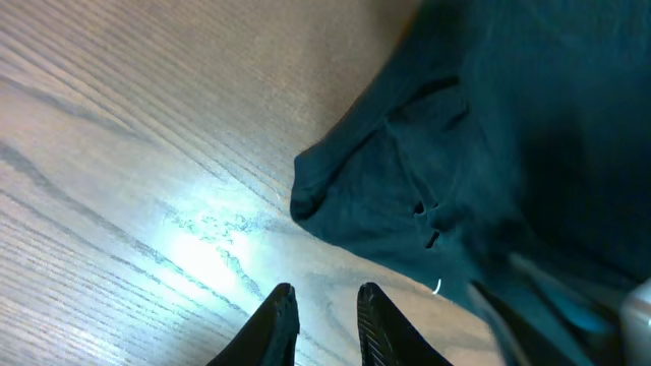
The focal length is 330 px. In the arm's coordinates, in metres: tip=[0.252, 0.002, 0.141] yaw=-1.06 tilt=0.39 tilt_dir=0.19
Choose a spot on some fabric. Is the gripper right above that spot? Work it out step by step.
Fabric: at (480, 163)
Spot straight below the gripper: (300, 210)
Gap right in the image ≈ 0.137 m
Gap up in the image ≈ 0.036 m
Image right, in the arm's axes = (cos(yaw), sin(yaw)) = (cos(-1.06), sin(-1.06)) = (0.489, -0.872)
Image up, in the arm's axes = (-sin(yaw), cos(yaw)) = (0.872, 0.489)
Move = gap right * image right + gap up * image up = 0.137 * (0.489, -0.872) + 0.036 * (0.872, 0.489) = (0.098, -0.102) m
New position = tip + move = (0.252, 0.002) + (0.098, -0.102) = (0.350, -0.100) m
Distance to move = sqrt(0.098^2 + (-0.102)^2) = 0.141 m
Lined up (within 0.02 m)? 0.141 >= 0.02, so no
